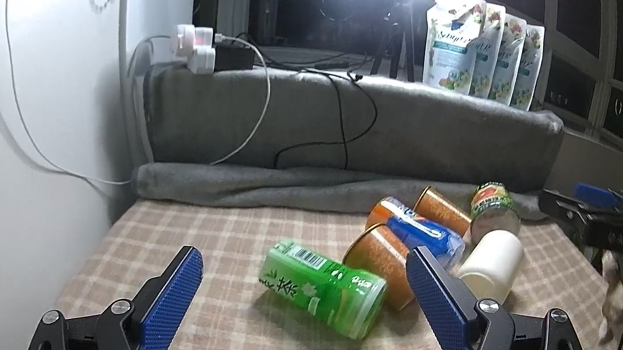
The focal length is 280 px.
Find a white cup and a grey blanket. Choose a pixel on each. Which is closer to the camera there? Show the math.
White cup: at (489, 270), depth ≈ 23.2 cm
Grey blanket: at (311, 188), depth ≈ 42.4 cm
Compare the depths: 23.2 < 42.4
Answer: white cup
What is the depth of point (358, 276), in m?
0.237
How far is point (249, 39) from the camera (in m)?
1.080
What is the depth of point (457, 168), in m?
0.446
